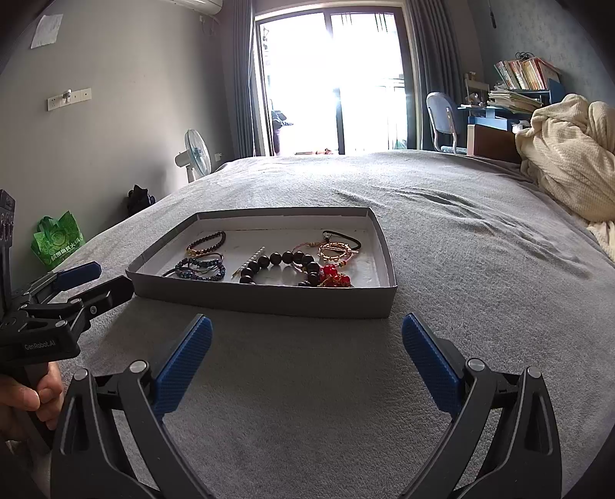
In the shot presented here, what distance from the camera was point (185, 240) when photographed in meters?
0.351

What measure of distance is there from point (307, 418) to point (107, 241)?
536 millimetres

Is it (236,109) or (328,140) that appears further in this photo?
(328,140)

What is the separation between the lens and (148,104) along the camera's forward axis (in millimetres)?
1273

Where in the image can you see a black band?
(357, 243)

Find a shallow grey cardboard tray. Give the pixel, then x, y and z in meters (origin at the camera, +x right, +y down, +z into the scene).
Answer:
(269, 301), at (-0.030, 0.043, 0.201)

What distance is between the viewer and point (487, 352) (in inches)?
5.47

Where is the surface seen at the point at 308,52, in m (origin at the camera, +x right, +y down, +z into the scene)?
(0.052, -2.360, 2.044)

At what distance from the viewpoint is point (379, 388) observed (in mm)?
137

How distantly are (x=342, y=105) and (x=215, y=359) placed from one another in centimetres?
277.5

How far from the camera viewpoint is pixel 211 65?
1.827 metres

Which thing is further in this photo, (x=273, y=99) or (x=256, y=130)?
(x=273, y=99)

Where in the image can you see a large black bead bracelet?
(281, 263)

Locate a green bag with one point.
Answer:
(58, 240)

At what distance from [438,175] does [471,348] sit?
66.3 cm

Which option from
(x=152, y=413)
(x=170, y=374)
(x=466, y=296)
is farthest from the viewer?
(x=466, y=296)

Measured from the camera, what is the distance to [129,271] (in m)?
0.217

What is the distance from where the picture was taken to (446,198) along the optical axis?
46.5 centimetres

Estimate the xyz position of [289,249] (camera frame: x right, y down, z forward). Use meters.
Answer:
(-0.020, -0.003, 0.316)

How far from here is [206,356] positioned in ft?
0.554

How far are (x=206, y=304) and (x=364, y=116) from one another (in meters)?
2.717
